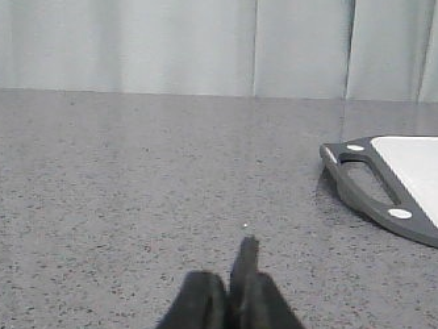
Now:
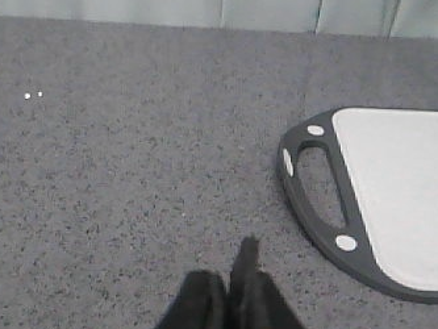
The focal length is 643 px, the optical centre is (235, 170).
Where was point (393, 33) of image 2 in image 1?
[422, 96]
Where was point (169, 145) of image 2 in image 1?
[207, 160]
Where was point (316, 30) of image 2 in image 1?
[346, 97]
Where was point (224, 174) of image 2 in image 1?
[265, 177]
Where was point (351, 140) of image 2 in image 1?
[393, 153]
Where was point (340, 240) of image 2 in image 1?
[393, 211]
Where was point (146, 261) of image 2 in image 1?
[189, 229]
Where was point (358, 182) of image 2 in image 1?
[405, 178]
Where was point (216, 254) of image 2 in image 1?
[262, 225]
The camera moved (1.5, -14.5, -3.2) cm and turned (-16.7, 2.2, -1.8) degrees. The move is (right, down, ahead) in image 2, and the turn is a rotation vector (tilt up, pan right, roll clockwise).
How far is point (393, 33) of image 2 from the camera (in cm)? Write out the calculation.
Match in image 1: (422, 96)
Lens distortion: small
Without the rotation = (422, 96) rotated by (16.7, -2.2, 1.8) degrees = (414, -98)
Shift in y = -98 − 33 = -131 px
Pixels from centre = -98 − 170 = -268 px
Depth = (focal length × move down − pixels from centre × move ahead) / shift = (643 × (-14.5) − (-268) × (-3.2)) / (-131) = (-9323.5 − 857.6) / (-131) = -10181.1 / (-131) = 77.7 cm
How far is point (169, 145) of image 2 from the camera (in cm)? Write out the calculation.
Match in image 1: (207, 160)
Lens distortion: small
Without the rotation = (207, 160) rotated by (16.7, -2.2, 1.8) degrees = (183, -35)
Shift in y = -35 − 145 = -180 px
Pixels from centre = -35 − 170 = -205 px
Depth = (focal length × move down − pixels from centre × move ahead) / shift = (643 × (-14.5) − (-205) × (-3.2)) / (-180) = (-9323.5 − 656) / (-180) = -9979.5 / (-180) = 55.4 cm
